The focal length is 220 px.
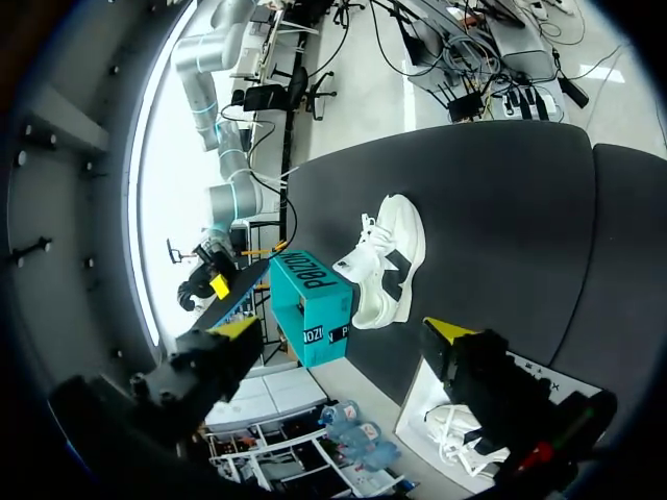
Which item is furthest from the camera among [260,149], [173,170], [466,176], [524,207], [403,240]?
[260,149]

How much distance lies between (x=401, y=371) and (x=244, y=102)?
2838 millimetres

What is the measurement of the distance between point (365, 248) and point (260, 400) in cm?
315.7

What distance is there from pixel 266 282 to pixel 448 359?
359.2cm

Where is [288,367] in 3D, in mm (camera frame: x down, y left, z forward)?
(2084, 857, 3256)

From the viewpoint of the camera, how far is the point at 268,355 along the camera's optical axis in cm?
335.8

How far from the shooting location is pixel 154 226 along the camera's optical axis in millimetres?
2416

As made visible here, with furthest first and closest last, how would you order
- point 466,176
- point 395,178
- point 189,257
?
point 189,257
point 395,178
point 466,176

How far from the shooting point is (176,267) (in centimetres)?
269.5

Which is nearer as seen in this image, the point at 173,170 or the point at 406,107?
the point at 406,107

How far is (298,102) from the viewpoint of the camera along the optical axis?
205.6 centimetres

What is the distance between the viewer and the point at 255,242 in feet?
10.782

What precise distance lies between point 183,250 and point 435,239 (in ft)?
11.216

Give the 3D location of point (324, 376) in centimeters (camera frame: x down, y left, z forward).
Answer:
(190.2, 20.0, 275.8)

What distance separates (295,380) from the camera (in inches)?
115.90

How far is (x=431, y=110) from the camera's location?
1.107m

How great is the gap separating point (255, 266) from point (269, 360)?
11.937ft

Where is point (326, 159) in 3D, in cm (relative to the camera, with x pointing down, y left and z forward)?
(-30.9, 4.3, 75.7)

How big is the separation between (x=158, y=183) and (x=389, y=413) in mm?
4056

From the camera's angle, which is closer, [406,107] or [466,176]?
[466,176]

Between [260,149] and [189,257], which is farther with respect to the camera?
[260,149]

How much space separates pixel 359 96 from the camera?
1.709 meters

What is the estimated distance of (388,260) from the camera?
41.5cm
